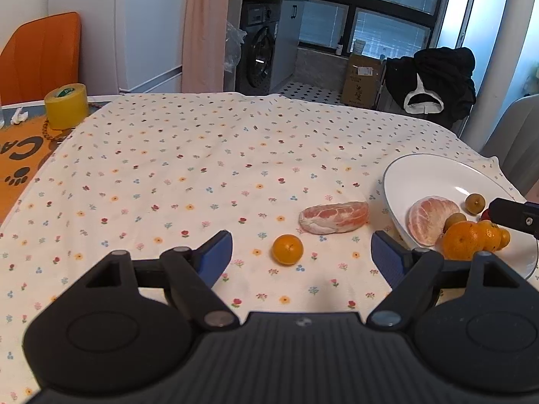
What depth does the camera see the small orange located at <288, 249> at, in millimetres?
221 millimetres
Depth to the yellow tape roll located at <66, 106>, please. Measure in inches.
12.5 inches
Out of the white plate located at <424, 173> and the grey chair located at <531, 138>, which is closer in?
The white plate
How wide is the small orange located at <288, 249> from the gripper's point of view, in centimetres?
2.5 centimetres
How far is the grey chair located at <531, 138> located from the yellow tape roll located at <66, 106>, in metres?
1.389 metres
